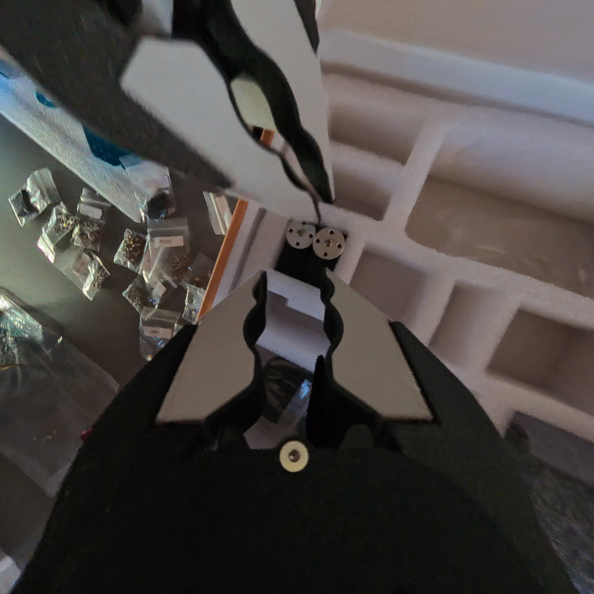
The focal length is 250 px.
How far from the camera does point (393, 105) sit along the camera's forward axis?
148mm

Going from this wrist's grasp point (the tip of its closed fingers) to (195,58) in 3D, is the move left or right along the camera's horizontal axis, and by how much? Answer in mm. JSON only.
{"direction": "left", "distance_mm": 29}

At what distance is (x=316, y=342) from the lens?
167mm

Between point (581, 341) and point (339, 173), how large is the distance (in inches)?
8.13

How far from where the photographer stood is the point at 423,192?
0.634 feet

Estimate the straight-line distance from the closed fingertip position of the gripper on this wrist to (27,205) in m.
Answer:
0.347

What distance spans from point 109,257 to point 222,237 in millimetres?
133

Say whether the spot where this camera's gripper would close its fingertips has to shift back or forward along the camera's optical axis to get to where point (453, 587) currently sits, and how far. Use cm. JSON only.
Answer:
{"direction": "back", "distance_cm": 11.6}

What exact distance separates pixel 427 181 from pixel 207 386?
210mm

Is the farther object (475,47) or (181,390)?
(475,47)

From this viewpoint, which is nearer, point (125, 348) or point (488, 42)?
point (488, 42)

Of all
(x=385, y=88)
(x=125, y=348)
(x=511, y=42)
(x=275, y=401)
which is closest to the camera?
(x=511, y=42)

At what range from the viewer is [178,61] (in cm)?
7.2

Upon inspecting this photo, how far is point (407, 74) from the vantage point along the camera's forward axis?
0.461 ft

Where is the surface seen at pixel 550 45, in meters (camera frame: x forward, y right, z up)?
(0.116, 0.118, 0.116)

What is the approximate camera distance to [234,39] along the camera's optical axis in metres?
0.084

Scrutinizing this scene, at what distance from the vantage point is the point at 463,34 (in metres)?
0.122

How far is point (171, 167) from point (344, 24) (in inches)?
5.25

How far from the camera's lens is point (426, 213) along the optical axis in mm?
193

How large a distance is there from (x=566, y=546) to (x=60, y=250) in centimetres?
46.2

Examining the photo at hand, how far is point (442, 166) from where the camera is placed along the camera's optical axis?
7.02 inches

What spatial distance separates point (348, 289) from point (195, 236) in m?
0.193

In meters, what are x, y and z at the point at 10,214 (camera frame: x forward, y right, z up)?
(0.294, -0.337, 0.097)

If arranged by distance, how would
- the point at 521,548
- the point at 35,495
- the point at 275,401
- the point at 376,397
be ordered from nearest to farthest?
the point at 521,548 < the point at 376,397 < the point at 275,401 < the point at 35,495

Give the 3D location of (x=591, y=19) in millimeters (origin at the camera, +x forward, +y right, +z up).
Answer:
(111, 131, 124)

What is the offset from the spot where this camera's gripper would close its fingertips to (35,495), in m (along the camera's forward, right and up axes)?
(0.151, -0.318, -0.257)

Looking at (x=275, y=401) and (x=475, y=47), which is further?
(x=275, y=401)
